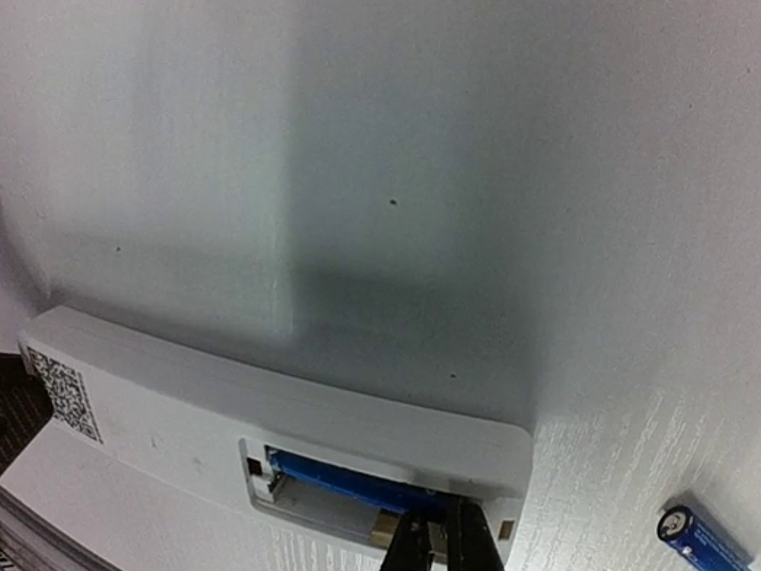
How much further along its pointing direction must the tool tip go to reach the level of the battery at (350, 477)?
Around 0.009m
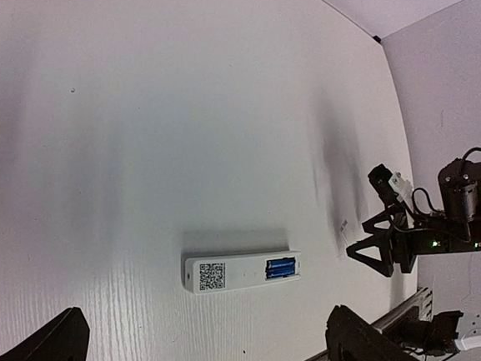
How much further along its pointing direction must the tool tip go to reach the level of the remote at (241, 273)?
Around 0.158m
